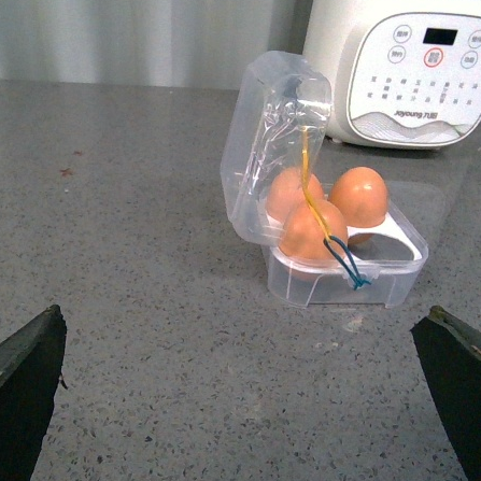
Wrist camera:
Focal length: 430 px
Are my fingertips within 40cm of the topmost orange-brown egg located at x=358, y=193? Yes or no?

yes

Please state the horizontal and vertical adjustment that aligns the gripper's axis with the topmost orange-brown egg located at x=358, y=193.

right: 9.7cm and down: 5.2cm

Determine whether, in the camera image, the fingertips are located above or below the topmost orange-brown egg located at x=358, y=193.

below

